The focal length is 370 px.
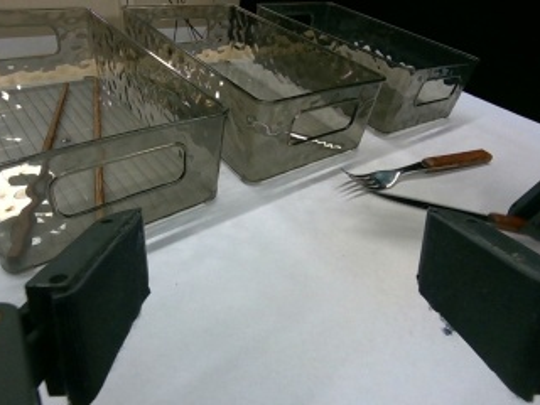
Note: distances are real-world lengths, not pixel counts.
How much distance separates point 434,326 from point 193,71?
270mm

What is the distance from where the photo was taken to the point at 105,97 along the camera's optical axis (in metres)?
0.385

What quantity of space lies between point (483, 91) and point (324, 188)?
54.7 cm

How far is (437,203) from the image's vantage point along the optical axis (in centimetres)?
33.7

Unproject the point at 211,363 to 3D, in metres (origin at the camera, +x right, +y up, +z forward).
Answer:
(-0.030, -0.083, 0.187)

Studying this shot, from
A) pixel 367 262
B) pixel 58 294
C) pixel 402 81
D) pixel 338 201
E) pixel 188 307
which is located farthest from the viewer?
pixel 402 81

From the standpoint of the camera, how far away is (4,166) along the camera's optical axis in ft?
0.549

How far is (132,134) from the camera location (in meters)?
0.203

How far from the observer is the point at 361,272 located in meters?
0.255

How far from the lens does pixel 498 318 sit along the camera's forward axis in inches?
2.87

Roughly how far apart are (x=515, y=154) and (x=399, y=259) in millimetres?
281

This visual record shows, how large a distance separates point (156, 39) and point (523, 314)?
1.229 ft

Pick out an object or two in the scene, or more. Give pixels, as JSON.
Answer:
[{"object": "knife", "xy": [437, 205]}]

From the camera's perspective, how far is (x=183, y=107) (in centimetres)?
28.7

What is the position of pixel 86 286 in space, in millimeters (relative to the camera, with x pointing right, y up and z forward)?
(-33, -15, 64)

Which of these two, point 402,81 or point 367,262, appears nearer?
point 367,262

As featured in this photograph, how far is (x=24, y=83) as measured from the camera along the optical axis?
1.241 feet

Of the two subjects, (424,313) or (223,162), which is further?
(223,162)
